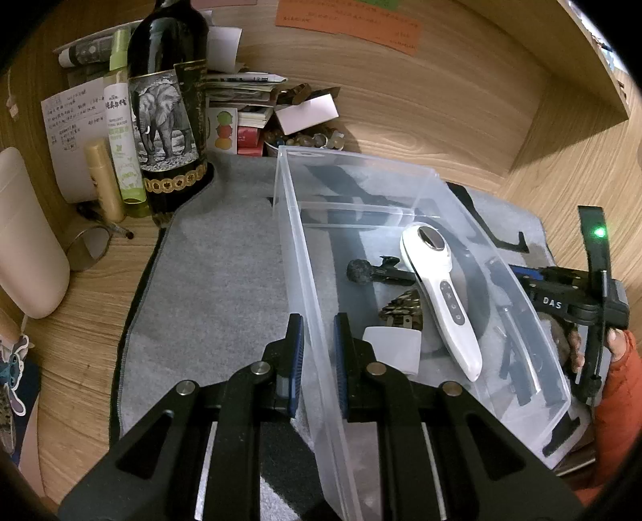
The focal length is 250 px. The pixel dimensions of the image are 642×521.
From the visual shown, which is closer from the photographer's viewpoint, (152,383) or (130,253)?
(152,383)

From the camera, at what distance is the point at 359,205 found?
25.2 cm

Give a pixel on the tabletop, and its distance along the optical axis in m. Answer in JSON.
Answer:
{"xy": [421, 108], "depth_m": 0.328}

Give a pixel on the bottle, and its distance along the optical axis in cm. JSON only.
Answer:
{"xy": [169, 100], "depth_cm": 12.9}

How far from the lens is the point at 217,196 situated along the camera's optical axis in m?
0.226

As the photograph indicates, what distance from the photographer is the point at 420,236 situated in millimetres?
207

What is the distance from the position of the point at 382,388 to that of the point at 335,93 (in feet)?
1.109

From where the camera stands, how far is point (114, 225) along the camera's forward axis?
0.208 m

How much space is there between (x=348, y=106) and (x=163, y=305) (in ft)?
1.169

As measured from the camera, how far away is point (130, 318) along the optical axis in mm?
148

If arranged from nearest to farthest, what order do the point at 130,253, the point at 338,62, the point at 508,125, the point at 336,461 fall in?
the point at 336,461
the point at 130,253
the point at 338,62
the point at 508,125

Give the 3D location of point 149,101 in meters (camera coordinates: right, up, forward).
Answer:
(-0.127, 0.117, 0.121)

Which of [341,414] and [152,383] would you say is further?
[152,383]

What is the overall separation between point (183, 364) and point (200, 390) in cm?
9.0

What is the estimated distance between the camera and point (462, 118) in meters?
0.337

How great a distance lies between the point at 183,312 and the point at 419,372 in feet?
0.596

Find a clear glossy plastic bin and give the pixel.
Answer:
(401, 192)

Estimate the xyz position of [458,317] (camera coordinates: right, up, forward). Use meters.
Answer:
(0.113, -0.048, 0.176)

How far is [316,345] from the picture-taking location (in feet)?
0.296

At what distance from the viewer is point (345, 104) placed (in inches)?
12.62
